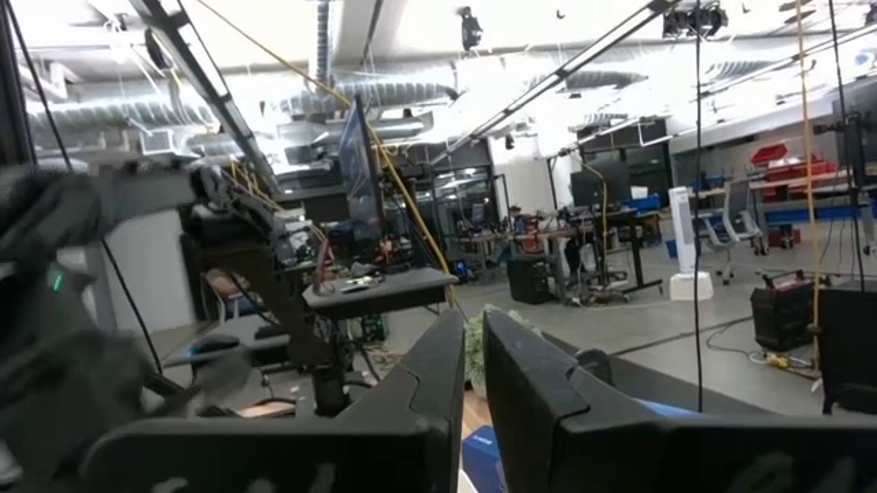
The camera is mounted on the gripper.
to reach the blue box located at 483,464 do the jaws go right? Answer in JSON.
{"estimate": true}

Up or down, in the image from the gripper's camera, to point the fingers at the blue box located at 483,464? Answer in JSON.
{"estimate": "down"}

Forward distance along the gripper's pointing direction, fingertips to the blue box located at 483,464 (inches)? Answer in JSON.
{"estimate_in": 9.7}

